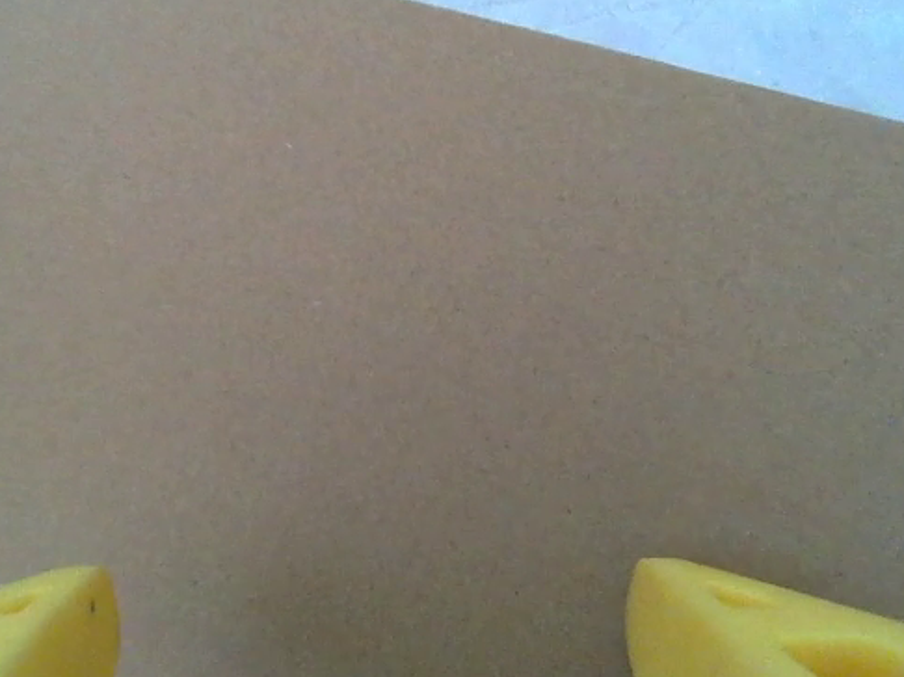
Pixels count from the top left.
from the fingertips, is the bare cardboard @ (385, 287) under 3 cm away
No
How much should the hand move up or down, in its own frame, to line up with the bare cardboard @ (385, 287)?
2.6 cm up
